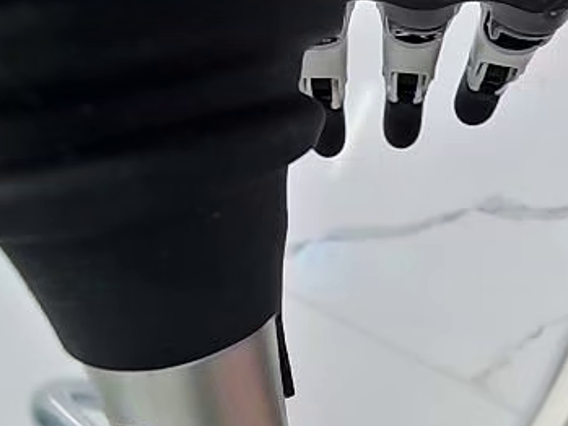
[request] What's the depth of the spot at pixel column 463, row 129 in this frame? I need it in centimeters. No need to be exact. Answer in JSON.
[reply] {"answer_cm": 46}
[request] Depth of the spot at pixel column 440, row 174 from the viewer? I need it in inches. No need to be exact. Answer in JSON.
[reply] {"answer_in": 18}
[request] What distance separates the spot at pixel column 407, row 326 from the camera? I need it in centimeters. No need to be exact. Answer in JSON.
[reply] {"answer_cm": 47}
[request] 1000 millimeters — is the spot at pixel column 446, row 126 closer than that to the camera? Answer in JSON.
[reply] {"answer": true}
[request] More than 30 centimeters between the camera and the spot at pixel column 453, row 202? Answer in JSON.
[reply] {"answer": true}
